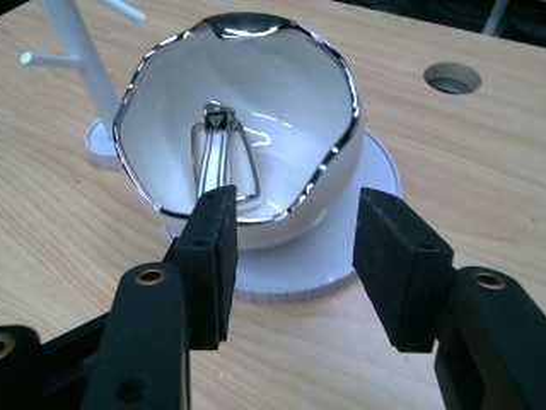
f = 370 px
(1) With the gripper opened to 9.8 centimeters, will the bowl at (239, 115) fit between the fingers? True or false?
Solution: False.
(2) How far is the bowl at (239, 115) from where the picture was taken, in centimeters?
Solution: About 25.8 centimeters.
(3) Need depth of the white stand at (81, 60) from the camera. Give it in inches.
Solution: About 9.7 inches.
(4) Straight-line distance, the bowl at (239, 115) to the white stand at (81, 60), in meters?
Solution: About 0.111 meters.
